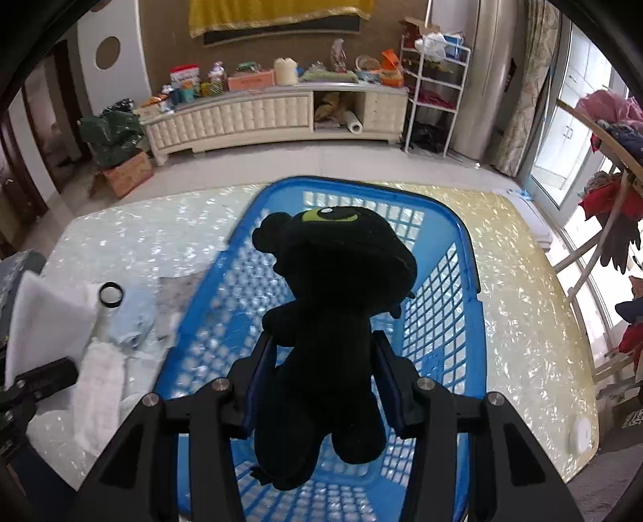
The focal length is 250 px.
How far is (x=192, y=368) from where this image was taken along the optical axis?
0.114m

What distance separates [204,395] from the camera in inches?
2.60

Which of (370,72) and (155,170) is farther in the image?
(155,170)

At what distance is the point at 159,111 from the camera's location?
39.40 inches

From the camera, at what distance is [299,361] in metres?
0.099

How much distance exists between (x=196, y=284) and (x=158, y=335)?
84 millimetres

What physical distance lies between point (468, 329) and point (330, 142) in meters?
1.539

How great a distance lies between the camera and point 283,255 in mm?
101

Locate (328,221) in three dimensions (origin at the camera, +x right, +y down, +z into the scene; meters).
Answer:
(0.002, -0.021, 0.100)

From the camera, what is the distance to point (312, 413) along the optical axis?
0.091 meters

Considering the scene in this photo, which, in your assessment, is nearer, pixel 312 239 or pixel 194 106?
pixel 312 239

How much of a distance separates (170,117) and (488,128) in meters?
2.045

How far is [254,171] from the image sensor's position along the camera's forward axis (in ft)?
3.955

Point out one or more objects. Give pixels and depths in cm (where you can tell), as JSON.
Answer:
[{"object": "foam strip", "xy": [40, 313]}, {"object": "clothes rack", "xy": [608, 233]}, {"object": "basket", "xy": [466, 249], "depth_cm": 15.3}, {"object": "black plush toy", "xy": [342, 281], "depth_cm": 10.0}]

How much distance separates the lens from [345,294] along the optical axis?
0.103m

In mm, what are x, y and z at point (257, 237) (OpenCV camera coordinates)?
(-35, -19, 127)

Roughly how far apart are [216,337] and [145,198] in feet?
4.847

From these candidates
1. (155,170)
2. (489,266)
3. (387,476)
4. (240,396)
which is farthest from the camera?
(155,170)
